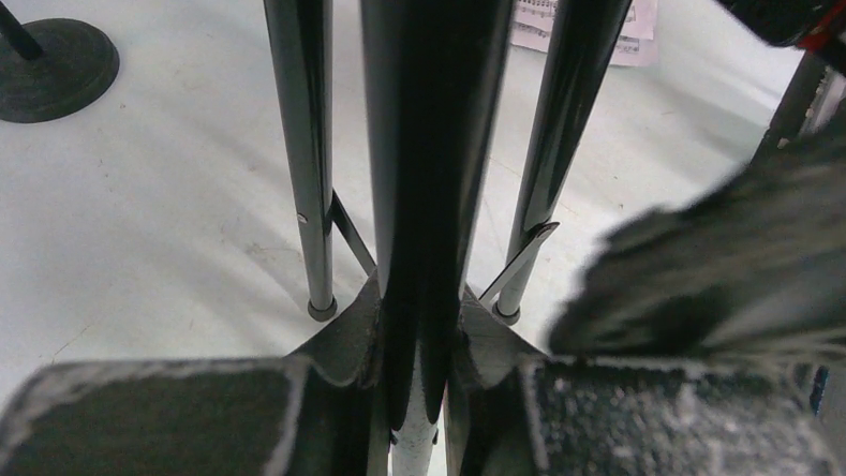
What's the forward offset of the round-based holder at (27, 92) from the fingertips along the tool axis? 23.4 centimeters
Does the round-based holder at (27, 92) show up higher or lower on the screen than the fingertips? higher
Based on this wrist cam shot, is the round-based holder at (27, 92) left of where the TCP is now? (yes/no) yes
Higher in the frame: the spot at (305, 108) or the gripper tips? the spot at (305, 108)
